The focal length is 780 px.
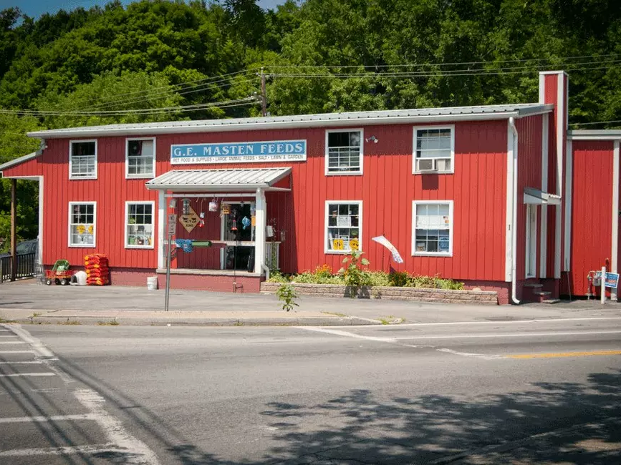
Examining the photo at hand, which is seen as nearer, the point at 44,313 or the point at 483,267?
the point at 44,313

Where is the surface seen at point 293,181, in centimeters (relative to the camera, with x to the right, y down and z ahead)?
(-59, -177, 2685)

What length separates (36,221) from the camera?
5237 centimetres

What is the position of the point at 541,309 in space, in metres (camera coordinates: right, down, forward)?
(6.69, 2.23, 22.49)

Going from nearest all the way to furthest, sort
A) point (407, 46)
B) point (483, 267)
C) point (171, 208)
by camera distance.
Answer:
1. point (483, 267)
2. point (171, 208)
3. point (407, 46)

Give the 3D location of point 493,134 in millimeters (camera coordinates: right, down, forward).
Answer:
(5566, -3001, 23701)

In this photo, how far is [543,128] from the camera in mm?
26334

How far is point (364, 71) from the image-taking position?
1774 inches

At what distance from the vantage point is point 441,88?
43.1m

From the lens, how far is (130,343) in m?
13.9

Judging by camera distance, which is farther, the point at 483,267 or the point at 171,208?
the point at 171,208

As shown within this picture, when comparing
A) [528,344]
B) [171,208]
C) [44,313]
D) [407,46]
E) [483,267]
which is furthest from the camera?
[407,46]

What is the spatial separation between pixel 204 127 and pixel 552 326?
1478 cm

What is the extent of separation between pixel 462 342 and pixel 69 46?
173ft

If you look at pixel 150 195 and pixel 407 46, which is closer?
pixel 150 195

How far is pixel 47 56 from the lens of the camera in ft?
202

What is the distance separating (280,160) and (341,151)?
2269 mm

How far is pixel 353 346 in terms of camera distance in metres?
13.9

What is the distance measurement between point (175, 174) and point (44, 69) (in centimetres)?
3866

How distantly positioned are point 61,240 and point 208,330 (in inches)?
631

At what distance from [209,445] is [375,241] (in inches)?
723

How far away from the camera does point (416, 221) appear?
24.9 m

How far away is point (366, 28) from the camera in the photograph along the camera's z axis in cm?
4465
